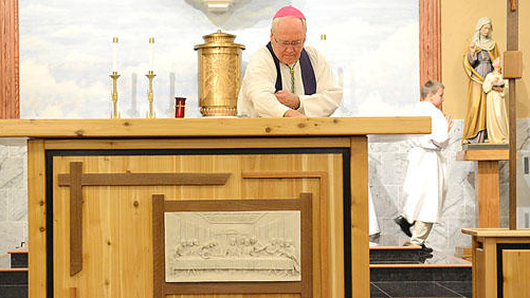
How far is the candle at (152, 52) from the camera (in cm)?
828.1
